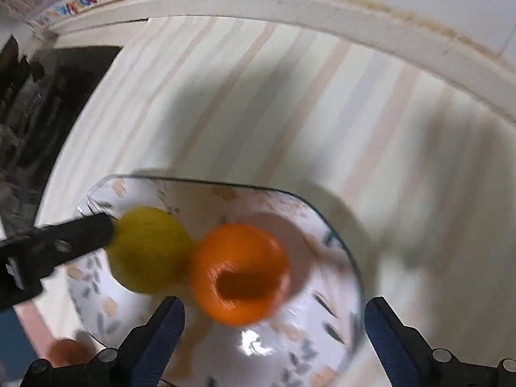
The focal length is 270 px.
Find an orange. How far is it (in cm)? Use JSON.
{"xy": [240, 265], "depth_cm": 13.9}
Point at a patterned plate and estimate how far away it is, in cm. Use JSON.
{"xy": [274, 365], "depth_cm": 17.4}
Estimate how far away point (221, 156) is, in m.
0.214
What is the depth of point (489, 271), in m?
0.149
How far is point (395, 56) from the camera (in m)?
0.182
